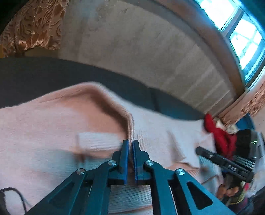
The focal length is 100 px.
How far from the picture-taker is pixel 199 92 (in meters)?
0.643

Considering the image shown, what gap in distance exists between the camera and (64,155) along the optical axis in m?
0.088

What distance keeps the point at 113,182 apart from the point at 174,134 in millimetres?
132

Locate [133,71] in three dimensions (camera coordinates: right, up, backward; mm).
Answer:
(13, 224, -514)

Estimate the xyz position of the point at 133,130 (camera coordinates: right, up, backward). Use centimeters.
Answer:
(0.2, -2.1, -12.6)

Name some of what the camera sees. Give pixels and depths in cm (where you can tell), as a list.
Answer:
- dark sofa (41, 74)
- pink knit sweater (49, 132): 9.2 cm

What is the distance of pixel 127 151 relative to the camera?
9.7 centimetres

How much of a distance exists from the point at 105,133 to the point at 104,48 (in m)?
0.437

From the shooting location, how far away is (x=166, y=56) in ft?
1.458

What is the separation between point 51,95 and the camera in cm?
11.1

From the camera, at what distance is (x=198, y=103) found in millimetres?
755

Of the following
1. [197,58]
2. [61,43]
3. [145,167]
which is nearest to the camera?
[145,167]

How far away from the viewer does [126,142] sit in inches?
4.45

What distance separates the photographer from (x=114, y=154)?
9.4cm

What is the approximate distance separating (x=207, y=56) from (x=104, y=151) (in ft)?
2.208

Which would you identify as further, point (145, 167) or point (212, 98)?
point (212, 98)

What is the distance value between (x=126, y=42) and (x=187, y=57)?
0.333m

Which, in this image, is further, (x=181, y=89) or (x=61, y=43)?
(x=181, y=89)
